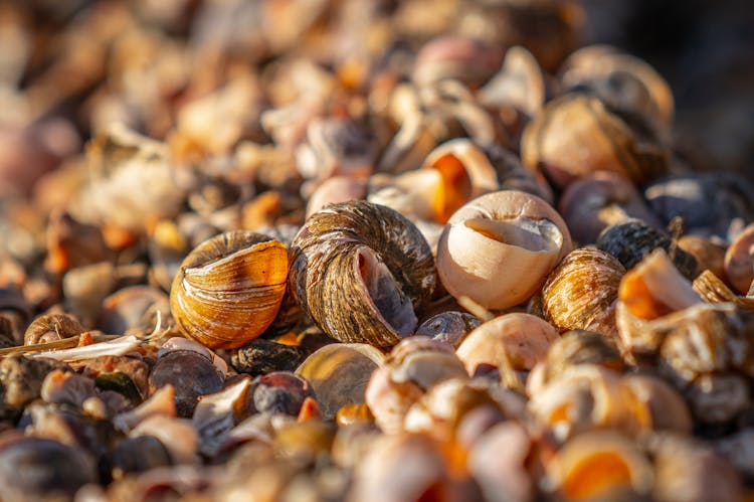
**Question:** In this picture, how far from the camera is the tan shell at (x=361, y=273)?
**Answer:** 0.117m

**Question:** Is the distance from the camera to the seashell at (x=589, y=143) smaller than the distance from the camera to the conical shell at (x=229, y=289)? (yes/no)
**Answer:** no

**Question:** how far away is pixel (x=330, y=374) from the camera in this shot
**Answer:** 0.115m

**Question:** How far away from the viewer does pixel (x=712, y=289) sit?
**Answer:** 0.116m

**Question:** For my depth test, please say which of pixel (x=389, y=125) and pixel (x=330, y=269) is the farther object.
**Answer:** pixel (x=389, y=125)

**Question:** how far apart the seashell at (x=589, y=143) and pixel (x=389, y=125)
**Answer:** 0.028m

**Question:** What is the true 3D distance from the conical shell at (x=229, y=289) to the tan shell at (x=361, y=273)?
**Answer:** 0.013m

